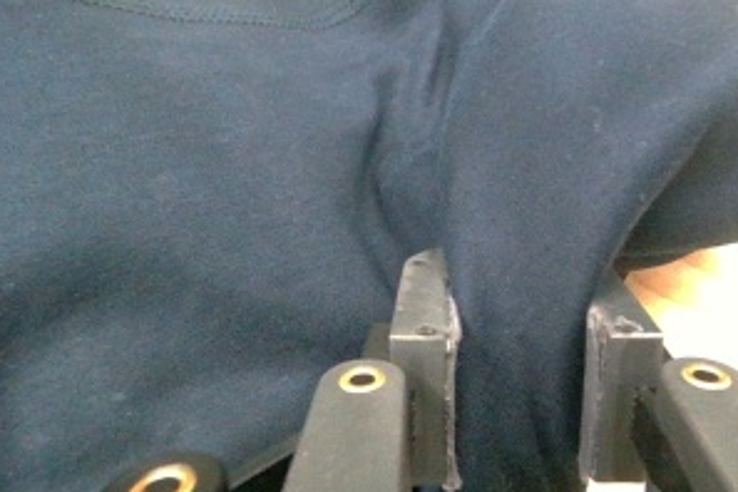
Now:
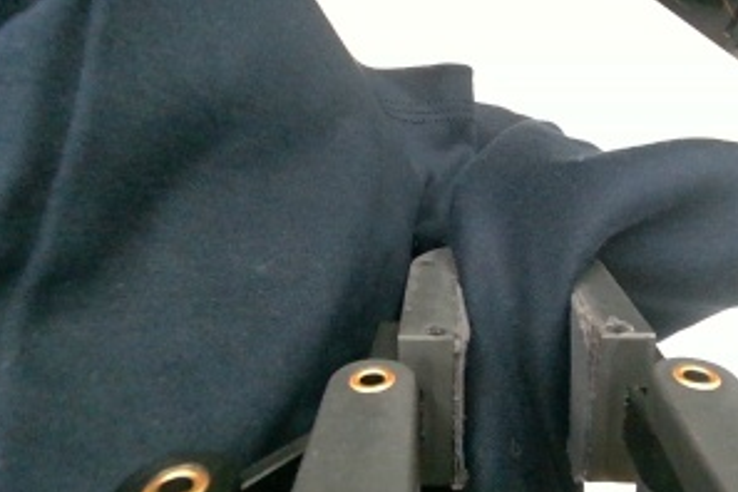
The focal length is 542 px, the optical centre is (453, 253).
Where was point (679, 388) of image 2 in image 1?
on the gripper
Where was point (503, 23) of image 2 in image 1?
out of view
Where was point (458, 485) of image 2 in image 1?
moved
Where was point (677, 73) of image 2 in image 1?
out of view
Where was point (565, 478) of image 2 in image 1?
on the gripper
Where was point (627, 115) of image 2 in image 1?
out of view
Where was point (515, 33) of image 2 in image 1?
out of view
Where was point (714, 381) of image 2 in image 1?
on the gripper
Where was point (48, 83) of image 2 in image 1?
out of view
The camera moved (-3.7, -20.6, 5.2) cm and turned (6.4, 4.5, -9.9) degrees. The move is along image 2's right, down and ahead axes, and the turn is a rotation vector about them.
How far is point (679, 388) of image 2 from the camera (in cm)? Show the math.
In image 1: it moves with the camera, so can't triangulate
Depth ~ 6.3 cm
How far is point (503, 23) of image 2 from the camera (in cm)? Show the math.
In image 1: out of view, so can't triangulate
Depth ~ 38.7 cm
